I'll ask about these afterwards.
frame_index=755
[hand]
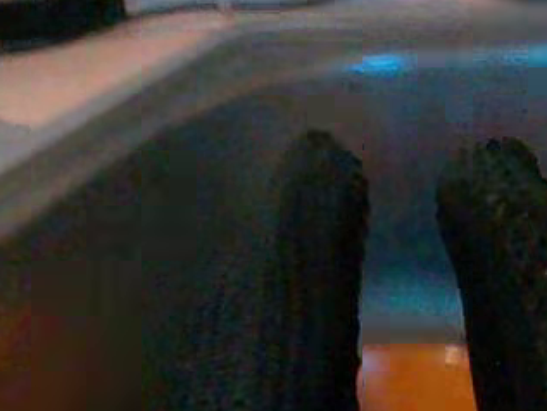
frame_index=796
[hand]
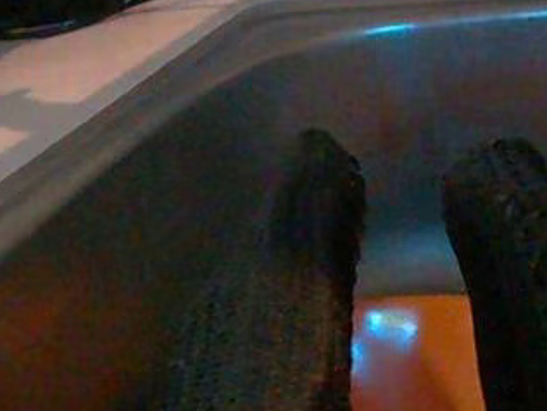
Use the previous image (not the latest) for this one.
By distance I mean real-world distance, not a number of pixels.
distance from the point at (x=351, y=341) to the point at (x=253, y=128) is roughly 30.0 centimetres
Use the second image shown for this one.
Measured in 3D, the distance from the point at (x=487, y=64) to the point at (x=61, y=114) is 23.0 centimetres.
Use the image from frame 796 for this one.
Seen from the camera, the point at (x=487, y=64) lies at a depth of 36.2 centimetres.
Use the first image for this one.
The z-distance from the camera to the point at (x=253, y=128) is 36.3 centimetres.
